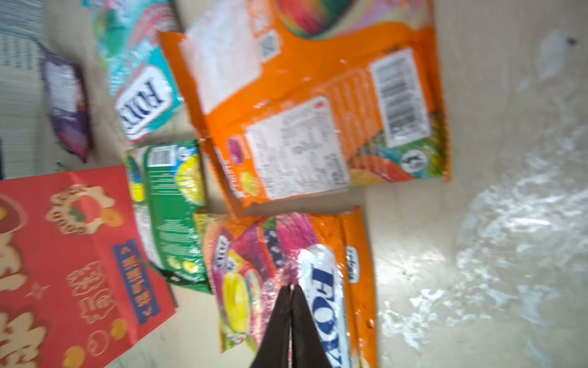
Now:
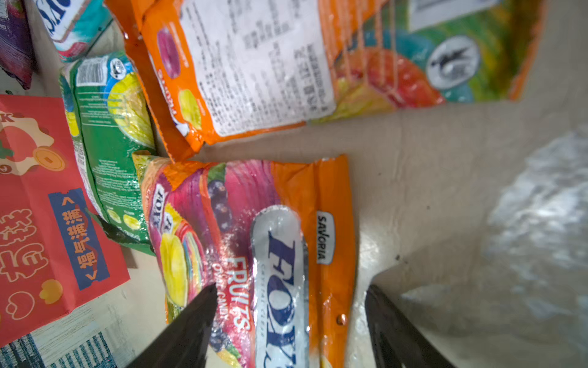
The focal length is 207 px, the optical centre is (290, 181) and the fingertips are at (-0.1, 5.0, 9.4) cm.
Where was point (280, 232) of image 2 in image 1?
[320, 263]
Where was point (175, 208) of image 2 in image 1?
[238, 252]
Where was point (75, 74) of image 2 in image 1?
[147, 158]
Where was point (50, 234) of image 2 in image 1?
[114, 279]
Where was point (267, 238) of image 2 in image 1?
[310, 269]
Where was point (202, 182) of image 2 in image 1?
[259, 232]
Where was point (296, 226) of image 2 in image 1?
[332, 258]
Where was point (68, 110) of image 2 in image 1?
[134, 181]
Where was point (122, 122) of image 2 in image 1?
[186, 191]
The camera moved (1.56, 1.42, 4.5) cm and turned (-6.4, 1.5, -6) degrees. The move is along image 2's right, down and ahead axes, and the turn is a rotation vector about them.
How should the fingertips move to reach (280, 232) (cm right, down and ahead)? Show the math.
Same point in image 1: (320, 263)
Lens distortion: small
Without the rotation = (320, 263) rotated by (6.4, -1.5, 6) degrees = (306, 239)
Parallax in x = 306 − 280 = 26 px
Pixels from centre = 306 − 290 = 16 px
Depth = (focal length × move right − pixels from centre × move ahead) / parallax = (207 × 1.56 − 16 × 4.5) / 26 = (322.92 − 72) / 26 = 250.92 / 26 = 9.7 cm
Right of the camera ≈ -0.5 cm
Down from the camera ≈ 2.2 cm
Offset = (right, down, depth) − fingertips = (-0.5, 2.2, 9.7) − (-0.1, 5.0, 9.4) = (-0.4, -2.8, 0.3) cm
Between the fingers? no
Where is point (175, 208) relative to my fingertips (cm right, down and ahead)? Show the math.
Same point in image 1: (238, 252)
Lens distortion: small
Without the rotation = (238, 252) rotated by (6.4, -1.5, 6) degrees = (228, 222)
Parallax in x = 228 − 175 = 53 px
Pixels from centre = 228 − 290 = -62 px
Depth = (focal length × move right − pixels from centre × move ahead) / parallax = (207 × 1.56 − (-62) × 4.5) / 53 = (322.92 − (-279)) / 53 = 601.92 / 53 = 11.4 cm
Right of the camera = (x − centre x) × depth / focal length = (175 − 290) × 11.4 / 207 = -6.3 cm
Down from the camera = (y − centre y) × depth / focal length = (208 − 181) × 11.4 / 207 = 1.5 cm
Offset = (right, down, depth) − fingertips = (-6.3, 1.5, 11.4) − (-0.1, 5.0, 9.4) = (-6.2, -3.5, 2.0) cm
Between the fingers? no
